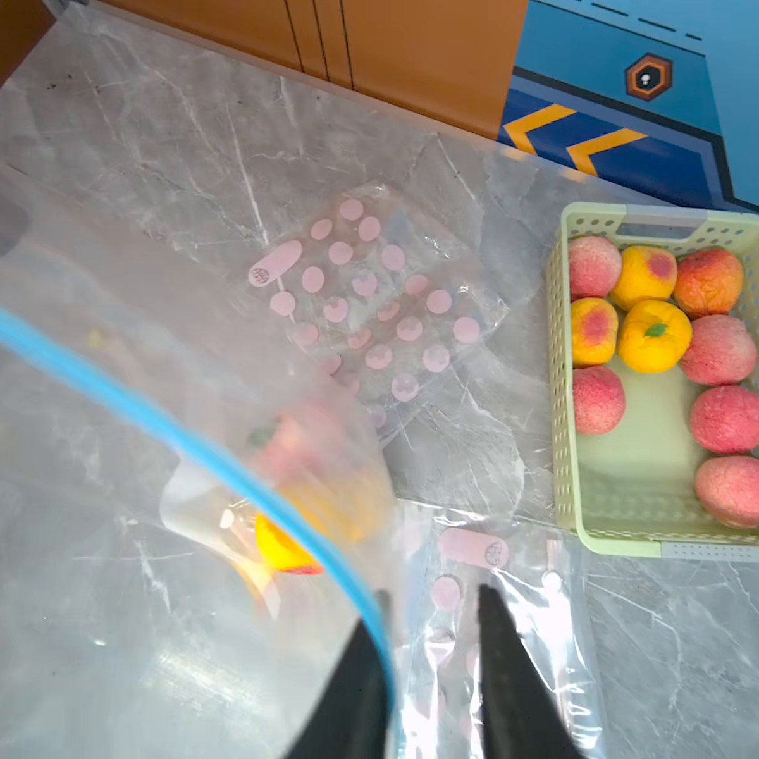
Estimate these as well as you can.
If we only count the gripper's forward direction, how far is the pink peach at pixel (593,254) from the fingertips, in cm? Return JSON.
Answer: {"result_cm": 35.6}
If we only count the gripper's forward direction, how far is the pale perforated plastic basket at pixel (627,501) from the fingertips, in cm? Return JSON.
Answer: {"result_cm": 25.6}
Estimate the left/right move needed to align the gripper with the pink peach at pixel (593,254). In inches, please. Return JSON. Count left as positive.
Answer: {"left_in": -5.9}
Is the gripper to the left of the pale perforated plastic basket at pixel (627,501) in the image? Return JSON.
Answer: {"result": true}
